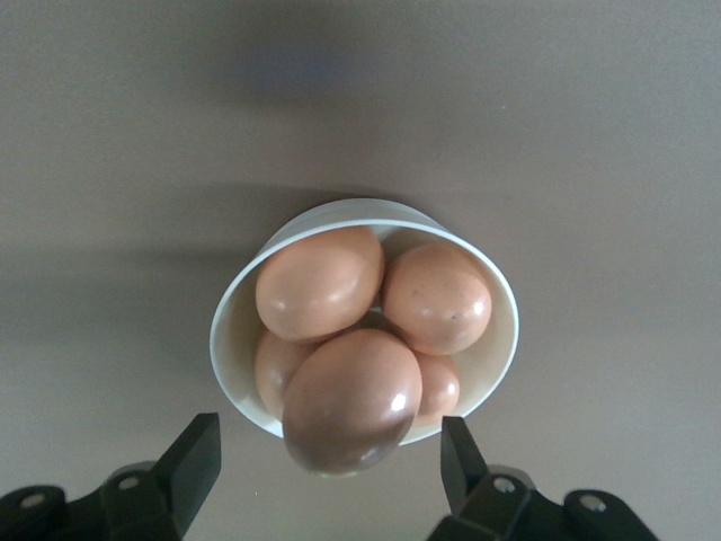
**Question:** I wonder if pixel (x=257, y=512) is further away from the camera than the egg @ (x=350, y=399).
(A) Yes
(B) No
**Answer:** (A)

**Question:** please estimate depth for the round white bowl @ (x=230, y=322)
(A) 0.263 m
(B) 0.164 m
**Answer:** (B)

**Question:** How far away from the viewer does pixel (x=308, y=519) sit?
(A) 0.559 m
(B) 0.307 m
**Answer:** (B)

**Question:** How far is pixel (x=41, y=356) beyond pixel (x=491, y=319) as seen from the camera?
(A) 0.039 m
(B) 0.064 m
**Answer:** (A)

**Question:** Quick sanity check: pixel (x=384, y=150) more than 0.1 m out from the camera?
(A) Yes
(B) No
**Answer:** (A)

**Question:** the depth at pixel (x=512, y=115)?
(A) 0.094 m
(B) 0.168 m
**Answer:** (B)

